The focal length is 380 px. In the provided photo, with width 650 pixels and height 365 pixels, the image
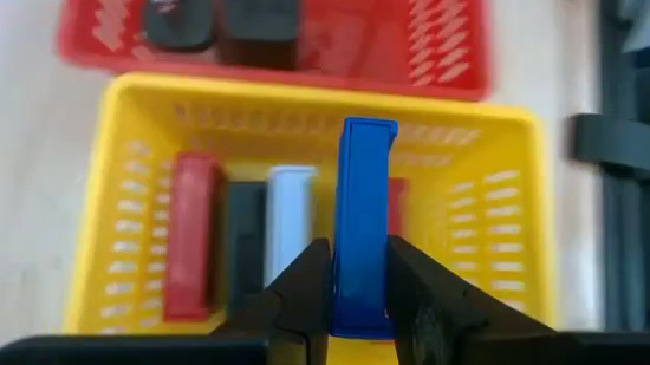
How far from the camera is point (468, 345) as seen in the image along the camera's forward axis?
0.181ft

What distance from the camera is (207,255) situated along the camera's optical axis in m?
0.139

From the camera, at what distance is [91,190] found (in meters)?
0.117

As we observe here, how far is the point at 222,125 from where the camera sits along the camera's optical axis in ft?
0.486

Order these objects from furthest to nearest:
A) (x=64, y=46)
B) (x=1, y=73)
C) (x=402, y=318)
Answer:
(x=1, y=73) → (x=64, y=46) → (x=402, y=318)

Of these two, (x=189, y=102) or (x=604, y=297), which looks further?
(x=604, y=297)

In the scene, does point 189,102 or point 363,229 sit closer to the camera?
point 363,229

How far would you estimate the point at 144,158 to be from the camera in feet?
0.455

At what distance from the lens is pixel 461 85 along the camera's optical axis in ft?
0.497

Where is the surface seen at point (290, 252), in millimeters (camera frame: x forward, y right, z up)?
(141, -13, -26)

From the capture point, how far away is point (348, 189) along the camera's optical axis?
10.6 centimetres

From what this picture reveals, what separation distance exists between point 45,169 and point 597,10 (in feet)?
1.013

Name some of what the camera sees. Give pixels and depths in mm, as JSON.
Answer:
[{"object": "yellow tray", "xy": [131, 122], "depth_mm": 131}]

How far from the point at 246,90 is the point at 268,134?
27mm

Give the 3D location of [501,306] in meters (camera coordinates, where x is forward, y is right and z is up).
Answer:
(0.065, 0.030, -0.021)

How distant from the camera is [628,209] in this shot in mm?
198

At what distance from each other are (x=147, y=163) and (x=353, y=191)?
8.2 cm

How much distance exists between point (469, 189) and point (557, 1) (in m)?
0.144
